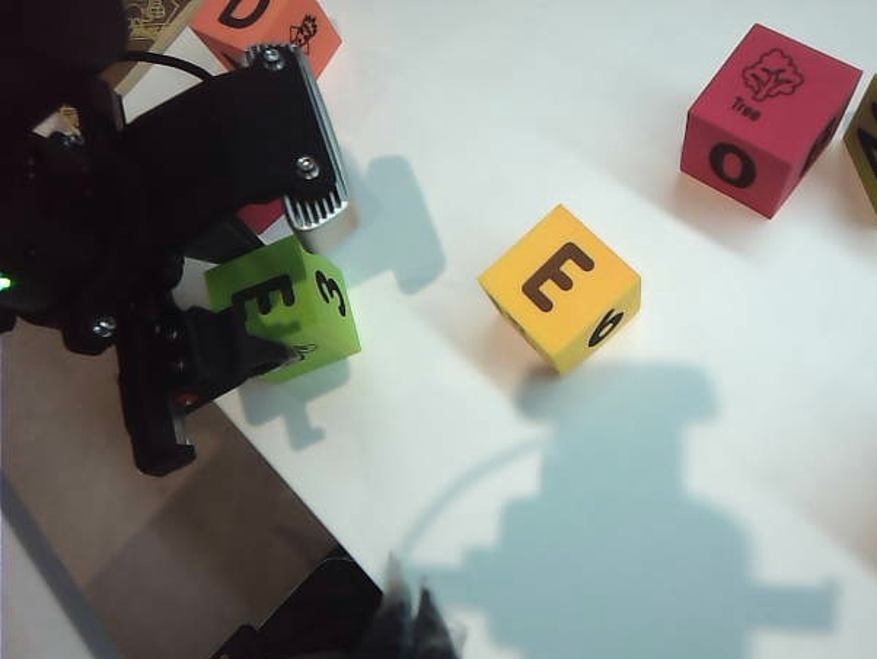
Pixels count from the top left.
how far do I still have to push forward to be even with the lime green block at pixel (x=289, y=290)
(A) 15 cm
(B) 21 cm
B
how far is the orange block at pixel (x=227, y=25) off the gripper line vertically in the hand cam
(A) up by 4 cm
(B) down by 4 cm
A
What is the two-direction offset between the gripper axis and the magenta block at pixel (x=768, y=112)?
(A) left by 13 cm; up by 2 cm
(B) right by 13 cm; up by 2 cm
B
